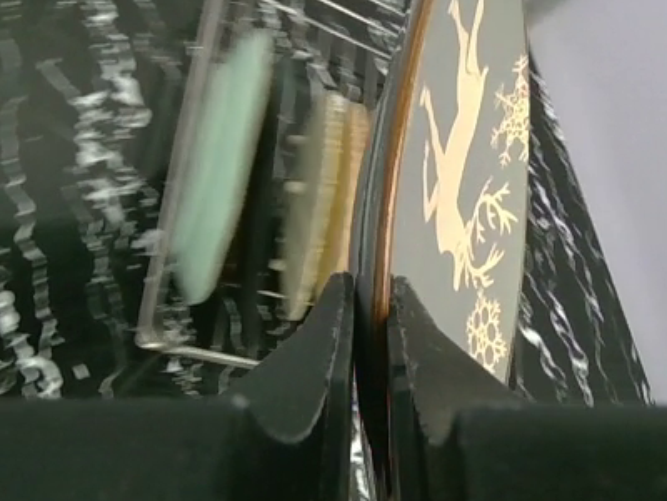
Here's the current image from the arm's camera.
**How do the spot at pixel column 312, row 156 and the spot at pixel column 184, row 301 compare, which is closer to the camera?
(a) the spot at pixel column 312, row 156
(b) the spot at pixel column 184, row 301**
(a)

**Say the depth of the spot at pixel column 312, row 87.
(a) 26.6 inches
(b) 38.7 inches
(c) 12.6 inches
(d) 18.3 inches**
(a)

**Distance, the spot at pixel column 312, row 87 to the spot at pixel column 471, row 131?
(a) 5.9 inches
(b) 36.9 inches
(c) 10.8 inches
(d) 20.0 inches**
(d)

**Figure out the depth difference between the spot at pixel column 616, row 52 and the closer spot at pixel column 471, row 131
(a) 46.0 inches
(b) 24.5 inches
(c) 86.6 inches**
(b)

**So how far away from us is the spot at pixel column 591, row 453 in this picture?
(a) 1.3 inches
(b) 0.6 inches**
(a)

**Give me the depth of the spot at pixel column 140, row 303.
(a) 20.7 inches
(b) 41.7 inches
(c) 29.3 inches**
(a)

